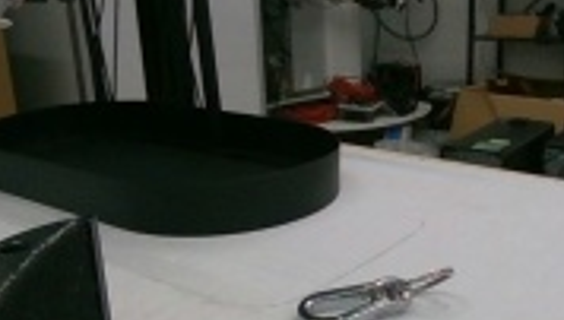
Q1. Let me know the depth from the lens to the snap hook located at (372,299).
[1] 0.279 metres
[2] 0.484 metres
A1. 1

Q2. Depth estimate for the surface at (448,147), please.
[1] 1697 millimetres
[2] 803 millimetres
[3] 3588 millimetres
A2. 1

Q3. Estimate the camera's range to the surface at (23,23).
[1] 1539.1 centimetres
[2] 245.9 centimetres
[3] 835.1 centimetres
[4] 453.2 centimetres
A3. 2

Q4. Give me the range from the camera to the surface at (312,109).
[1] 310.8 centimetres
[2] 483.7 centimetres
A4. 1

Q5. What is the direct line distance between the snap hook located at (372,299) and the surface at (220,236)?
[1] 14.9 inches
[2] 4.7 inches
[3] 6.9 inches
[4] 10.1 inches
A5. 2

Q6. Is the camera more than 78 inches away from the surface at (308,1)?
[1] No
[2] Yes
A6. 2

